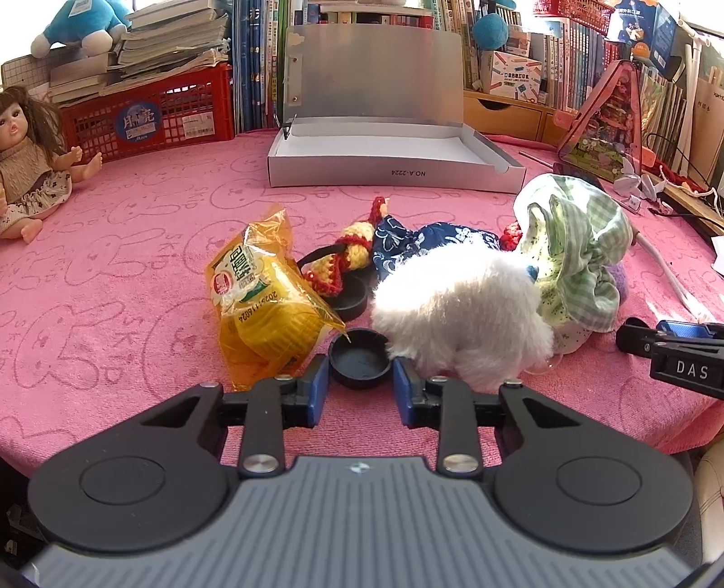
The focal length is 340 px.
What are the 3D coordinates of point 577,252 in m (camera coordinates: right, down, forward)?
(0.118, -0.017, 0.157)

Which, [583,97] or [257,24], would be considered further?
[583,97]

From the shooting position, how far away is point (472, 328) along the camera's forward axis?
0.504 ft

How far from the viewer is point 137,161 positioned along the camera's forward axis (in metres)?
0.476

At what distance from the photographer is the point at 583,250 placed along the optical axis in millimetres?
170

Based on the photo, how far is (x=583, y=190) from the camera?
18.1 centimetres

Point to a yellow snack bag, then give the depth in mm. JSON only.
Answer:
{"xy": [263, 303], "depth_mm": 140}

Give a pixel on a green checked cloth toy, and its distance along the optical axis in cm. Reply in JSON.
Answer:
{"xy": [579, 253], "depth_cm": 15.9}

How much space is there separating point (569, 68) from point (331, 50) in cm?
52.8

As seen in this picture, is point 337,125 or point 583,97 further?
point 583,97

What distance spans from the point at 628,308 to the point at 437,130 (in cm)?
43.3

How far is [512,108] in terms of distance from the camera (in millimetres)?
571

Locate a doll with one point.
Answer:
(27, 158)

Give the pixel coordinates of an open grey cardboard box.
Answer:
(394,154)

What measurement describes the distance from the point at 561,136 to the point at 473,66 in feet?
0.802

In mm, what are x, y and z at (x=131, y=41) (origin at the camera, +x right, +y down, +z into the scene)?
(-412, -435, 379)

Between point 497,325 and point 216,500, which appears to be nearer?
point 216,500

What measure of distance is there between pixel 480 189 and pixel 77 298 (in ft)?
1.392

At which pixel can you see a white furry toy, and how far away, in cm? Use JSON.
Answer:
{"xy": [462, 312], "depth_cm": 15.4}

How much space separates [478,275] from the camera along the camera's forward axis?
15.4 cm

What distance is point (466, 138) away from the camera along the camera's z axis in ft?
1.677

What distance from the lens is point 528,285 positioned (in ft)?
0.518

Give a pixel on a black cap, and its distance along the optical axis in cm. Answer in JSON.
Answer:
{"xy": [360, 358], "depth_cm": 17.4}
